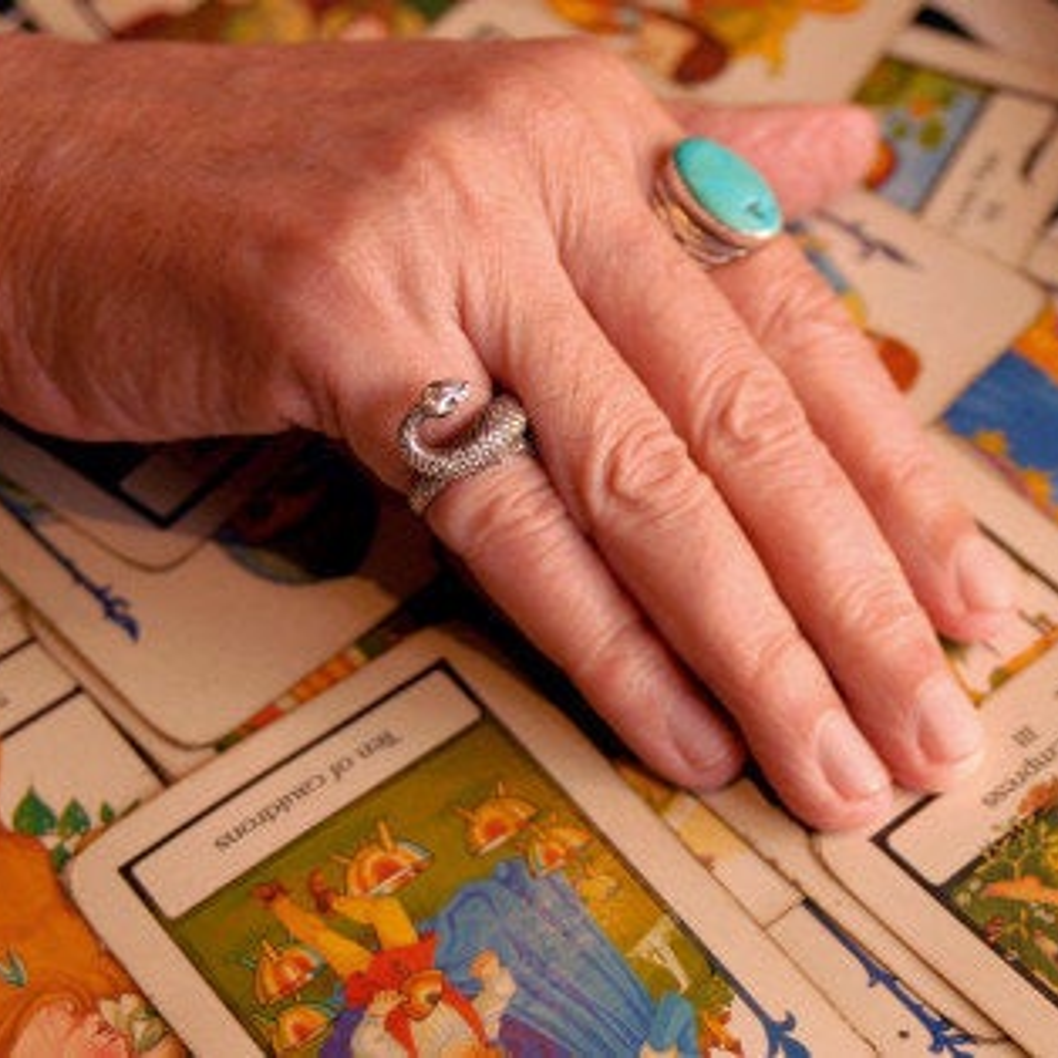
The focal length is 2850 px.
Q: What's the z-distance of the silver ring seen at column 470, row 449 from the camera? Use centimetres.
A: 42.3 centimetres
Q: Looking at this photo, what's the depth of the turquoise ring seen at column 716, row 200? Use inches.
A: 17.8 inches
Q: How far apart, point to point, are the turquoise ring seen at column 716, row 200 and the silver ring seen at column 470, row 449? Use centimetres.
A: 6.0 centimetres
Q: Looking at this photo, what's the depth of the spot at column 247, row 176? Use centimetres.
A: 43.8 centimetres
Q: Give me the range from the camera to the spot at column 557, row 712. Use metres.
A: 0.445 metres
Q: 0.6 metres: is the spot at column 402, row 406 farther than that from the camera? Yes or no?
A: no
